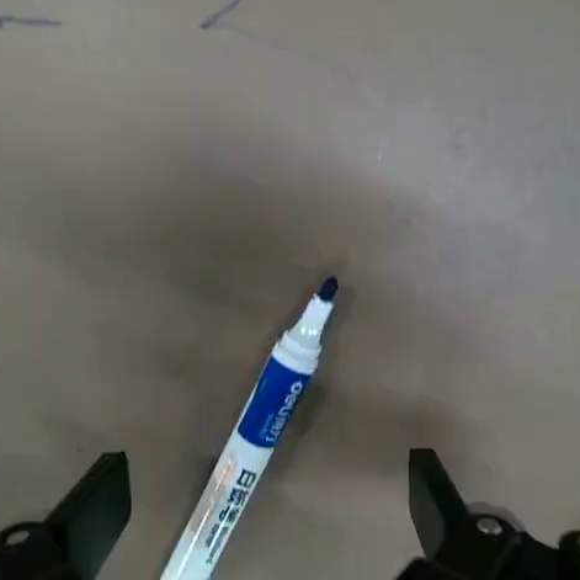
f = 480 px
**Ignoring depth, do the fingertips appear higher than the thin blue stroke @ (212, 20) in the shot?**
No

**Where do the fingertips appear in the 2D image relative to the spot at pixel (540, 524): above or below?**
Above

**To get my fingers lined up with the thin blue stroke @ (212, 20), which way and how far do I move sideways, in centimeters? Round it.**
Left 2 centimeters

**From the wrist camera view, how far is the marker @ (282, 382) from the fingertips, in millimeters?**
26 millimeters

